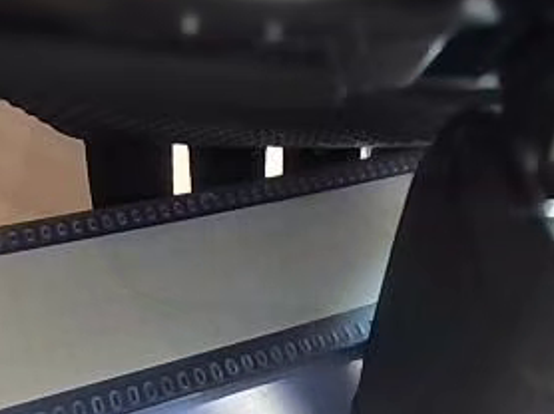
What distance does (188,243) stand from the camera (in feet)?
0.31

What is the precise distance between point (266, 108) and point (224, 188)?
0.04 m

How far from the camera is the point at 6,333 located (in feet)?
0.26

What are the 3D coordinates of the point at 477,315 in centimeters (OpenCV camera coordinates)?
(1.7, 0.9, 4.8)

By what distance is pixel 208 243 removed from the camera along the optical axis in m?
0.09

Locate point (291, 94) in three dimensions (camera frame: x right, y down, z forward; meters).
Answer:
(0.001, -0.010, 0.057)

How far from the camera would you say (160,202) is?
0.10m

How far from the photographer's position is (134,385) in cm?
7.7

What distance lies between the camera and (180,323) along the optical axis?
0.09 metres

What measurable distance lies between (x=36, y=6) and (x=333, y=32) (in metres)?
0.02

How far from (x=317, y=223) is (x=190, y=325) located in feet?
0.09

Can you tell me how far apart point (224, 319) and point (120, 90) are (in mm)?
40

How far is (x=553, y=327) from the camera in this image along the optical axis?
0.141 feet

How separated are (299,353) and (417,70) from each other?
45 mm

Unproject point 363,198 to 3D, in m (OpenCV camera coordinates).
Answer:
(0.015, -0.001, 0.102)

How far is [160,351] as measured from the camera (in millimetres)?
81

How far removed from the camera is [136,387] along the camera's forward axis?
0.251ft

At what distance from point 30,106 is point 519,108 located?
47 millimetres
